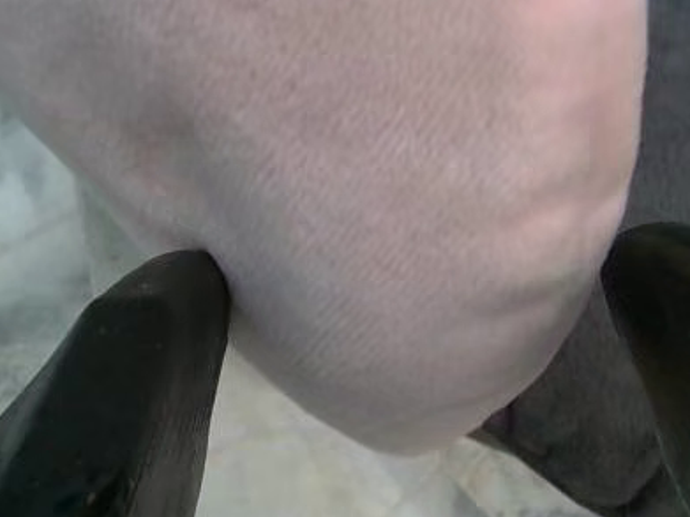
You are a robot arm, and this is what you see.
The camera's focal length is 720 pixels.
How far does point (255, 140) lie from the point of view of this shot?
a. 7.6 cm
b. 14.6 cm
a. 7.6 cm
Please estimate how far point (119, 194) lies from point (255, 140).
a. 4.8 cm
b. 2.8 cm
b. 2.8 cm
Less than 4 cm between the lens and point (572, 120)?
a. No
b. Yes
a. No
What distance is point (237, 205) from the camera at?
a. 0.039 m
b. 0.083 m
b. 0.083 m
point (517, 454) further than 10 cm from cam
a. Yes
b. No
a. Yes
